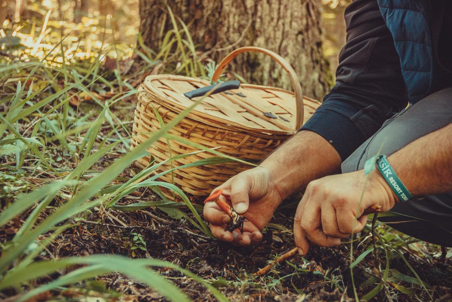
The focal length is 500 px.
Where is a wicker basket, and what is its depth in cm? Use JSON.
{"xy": [219, 123], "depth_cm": 71.6}
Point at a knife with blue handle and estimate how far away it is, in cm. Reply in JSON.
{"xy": [211, 87], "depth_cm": 84.0}
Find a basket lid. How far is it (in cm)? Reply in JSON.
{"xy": [231, 103], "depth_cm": 84.7}
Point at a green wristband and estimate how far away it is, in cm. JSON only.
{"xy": [388, 176], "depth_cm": 59.6}
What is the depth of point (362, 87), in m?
0.81
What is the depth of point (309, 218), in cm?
61.5
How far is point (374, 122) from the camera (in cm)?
80.5
